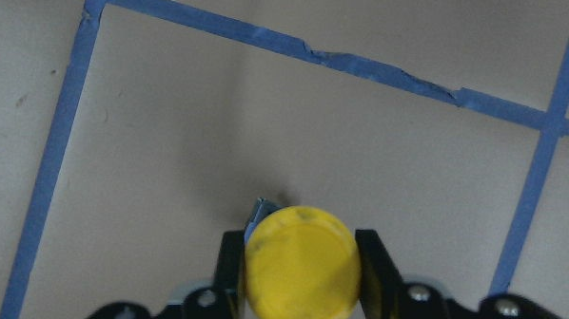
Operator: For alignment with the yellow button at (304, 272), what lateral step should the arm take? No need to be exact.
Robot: right: 1 millimetre
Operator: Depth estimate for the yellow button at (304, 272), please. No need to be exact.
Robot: roughly 149 millimetres
